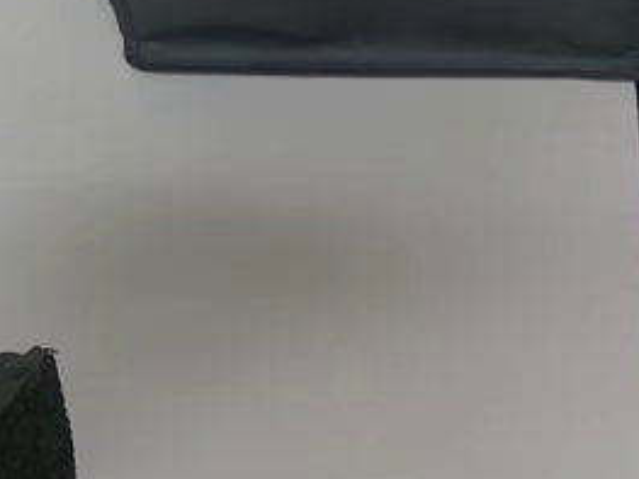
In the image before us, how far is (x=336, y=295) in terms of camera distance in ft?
1.597

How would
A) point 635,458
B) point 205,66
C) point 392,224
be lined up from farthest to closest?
point 205,66 → point 392,224 → point 635,458

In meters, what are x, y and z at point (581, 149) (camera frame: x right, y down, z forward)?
(0.143, -0.049, 0.513)

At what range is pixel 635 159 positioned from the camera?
0.506m

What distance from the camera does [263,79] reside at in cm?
56.1

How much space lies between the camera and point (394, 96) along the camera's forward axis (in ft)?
1.785

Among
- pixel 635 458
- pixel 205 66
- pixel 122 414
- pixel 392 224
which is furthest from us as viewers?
pixel 205 66

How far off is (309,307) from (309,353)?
0.025 meters

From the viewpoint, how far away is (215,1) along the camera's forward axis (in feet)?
1.734

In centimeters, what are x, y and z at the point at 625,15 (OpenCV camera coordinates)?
(16.3, -12.0, 50.2)

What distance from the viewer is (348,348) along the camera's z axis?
0.471 meters

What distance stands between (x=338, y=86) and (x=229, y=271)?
128 millimetres

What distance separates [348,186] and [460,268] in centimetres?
7.7

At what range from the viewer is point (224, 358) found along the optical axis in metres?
0.477

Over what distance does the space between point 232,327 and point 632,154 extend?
0.764ft

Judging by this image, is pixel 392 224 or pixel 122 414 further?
pixel 392 224

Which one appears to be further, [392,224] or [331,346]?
[392,224]

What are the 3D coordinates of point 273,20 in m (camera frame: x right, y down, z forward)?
(-0.023, -0.118, 0.536)

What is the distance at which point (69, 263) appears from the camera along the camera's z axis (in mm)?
515

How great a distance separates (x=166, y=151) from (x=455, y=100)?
0.529ft

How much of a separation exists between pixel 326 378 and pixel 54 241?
16.4 cm

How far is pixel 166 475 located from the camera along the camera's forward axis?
45.1cm

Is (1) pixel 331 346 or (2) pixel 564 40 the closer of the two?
(1) pixel 331 346
